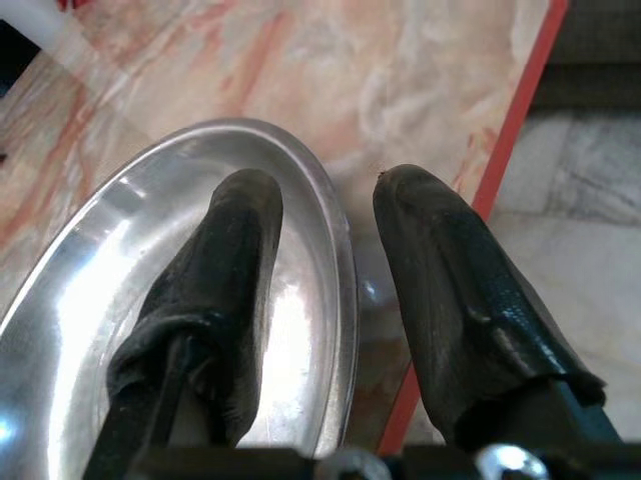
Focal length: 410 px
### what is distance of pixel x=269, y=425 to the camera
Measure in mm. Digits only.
137

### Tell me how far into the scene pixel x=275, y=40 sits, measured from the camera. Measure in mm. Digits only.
270

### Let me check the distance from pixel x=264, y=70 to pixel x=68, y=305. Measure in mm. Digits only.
179

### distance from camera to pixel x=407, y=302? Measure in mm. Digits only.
79

